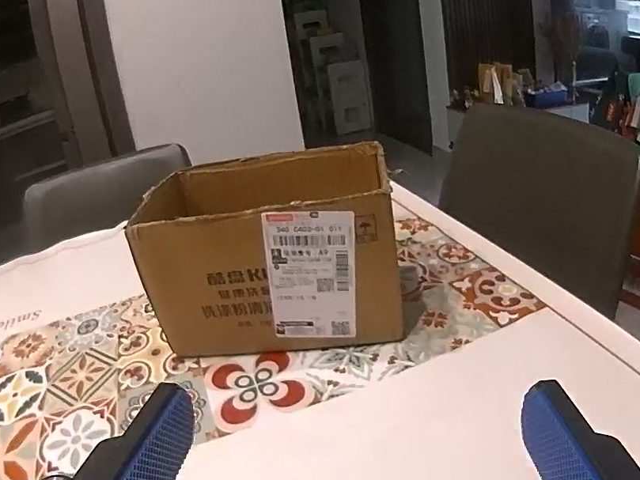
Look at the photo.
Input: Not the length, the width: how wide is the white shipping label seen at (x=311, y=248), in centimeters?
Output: 7.2 cm.
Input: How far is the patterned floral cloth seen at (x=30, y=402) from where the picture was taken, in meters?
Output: 0.411 m.
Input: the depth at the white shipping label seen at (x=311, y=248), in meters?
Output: 0.393 m.
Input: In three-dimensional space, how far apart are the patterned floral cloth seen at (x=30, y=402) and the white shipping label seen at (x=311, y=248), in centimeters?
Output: 34.5 cm.
